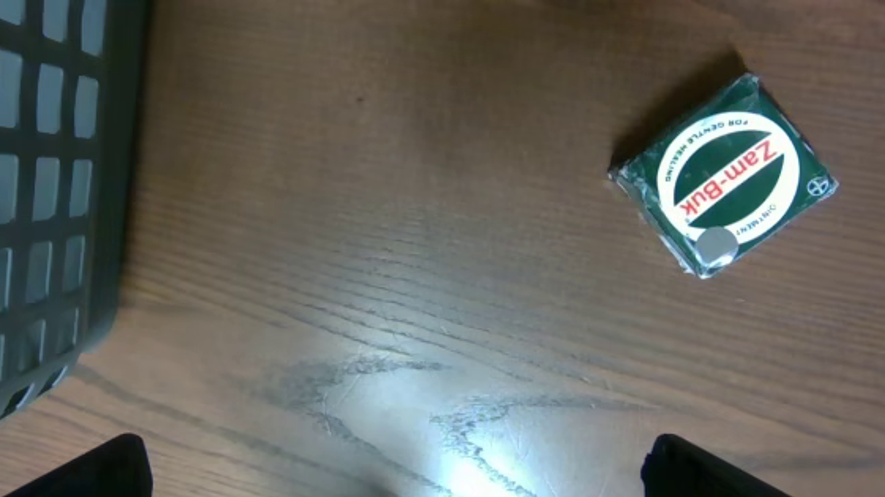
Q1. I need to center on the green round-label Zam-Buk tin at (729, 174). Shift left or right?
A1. right

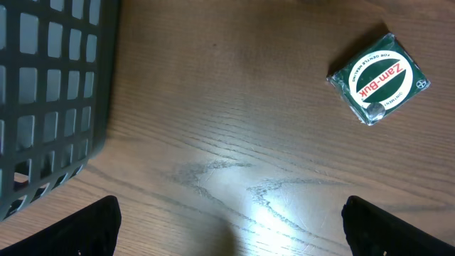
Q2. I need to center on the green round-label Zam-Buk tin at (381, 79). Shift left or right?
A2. right

